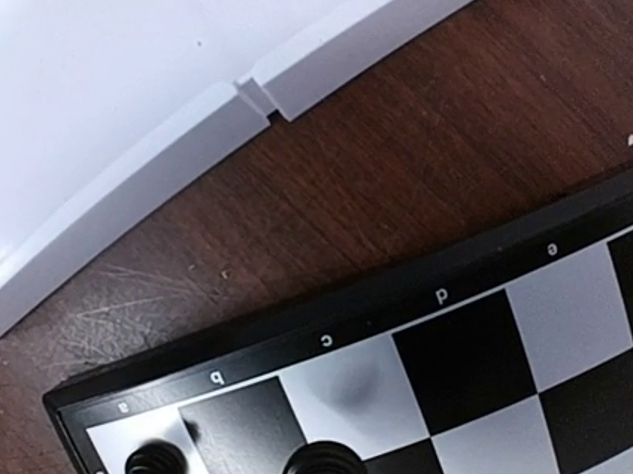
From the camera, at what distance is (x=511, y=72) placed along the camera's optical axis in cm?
13.7

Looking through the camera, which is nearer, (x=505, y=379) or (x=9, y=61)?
(x=505, y=379)

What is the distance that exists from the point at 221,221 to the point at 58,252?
0.158 ft

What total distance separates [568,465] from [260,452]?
0.292 feet

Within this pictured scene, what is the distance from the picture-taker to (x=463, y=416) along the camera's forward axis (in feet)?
0.415

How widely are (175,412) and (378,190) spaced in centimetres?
8.5

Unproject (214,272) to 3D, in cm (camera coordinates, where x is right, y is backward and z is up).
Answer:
(-3.0, -14.7, -1.0)

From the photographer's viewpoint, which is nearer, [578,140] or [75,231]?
[75,231]

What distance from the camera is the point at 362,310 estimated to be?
0.128 metres

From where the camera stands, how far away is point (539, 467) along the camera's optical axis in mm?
125

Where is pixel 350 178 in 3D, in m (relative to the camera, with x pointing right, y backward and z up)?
(0.009, -0.143, 0.017)

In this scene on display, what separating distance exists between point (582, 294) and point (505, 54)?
0.073m

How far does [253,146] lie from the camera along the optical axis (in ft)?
0.474

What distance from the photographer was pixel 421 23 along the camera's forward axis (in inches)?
5.09

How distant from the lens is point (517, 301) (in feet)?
0.407

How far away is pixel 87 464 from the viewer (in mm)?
138

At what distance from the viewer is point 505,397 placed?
0.125 meters

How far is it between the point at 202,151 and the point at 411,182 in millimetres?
58

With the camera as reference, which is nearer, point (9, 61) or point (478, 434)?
point (478, 434)

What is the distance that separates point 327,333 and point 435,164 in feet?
0.183

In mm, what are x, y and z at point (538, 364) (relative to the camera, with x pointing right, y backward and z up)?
(59, -124, -34)
